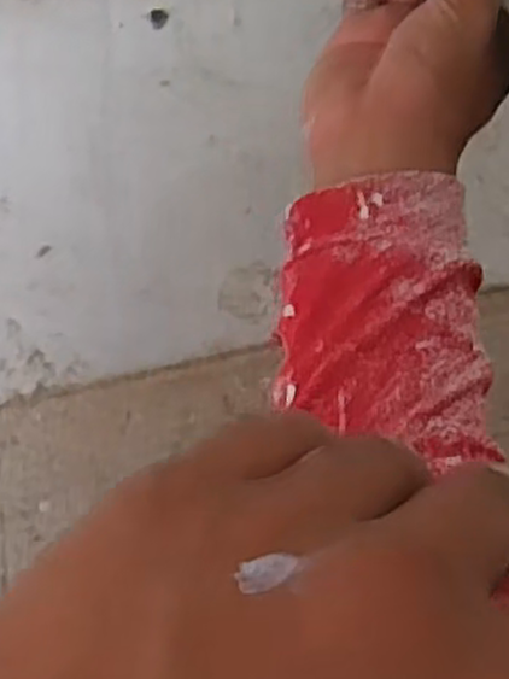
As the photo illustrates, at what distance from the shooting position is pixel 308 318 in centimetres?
34.7

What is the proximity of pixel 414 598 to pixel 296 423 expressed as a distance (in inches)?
2.35

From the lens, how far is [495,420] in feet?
1.699

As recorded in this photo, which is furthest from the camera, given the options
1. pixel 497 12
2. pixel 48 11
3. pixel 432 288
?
pixel 48 11

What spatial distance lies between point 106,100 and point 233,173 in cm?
7.5

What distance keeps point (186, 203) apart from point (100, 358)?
9.2cm

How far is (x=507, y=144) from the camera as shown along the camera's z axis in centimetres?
51.1

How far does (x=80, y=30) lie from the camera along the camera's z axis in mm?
486

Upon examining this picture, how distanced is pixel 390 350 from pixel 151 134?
0.221m

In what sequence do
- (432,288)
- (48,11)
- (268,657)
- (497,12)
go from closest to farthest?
(268,657), (432,288), (497,12), (48,11)

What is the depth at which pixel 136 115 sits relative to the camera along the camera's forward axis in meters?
0.490

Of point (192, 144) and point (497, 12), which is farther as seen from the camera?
point (192, 144)

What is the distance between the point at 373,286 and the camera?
33.8 cm

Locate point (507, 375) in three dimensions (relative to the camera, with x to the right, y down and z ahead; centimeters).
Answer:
(13.8, 1.9, 51.6)

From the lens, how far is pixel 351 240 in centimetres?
34.4

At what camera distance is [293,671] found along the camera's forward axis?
0.124m

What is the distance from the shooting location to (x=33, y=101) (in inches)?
19.06

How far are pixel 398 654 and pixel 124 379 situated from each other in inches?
14.92

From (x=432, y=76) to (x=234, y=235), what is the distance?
6.69 inches

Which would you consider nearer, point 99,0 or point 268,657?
point 268,657

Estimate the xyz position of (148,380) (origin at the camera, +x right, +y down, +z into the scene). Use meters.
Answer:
(-0.054, 0.020, 0.494)

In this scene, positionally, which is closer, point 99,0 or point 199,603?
point 199,603

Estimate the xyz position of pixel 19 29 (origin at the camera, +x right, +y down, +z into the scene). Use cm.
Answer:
(-12.0, -15.9, 48.5)
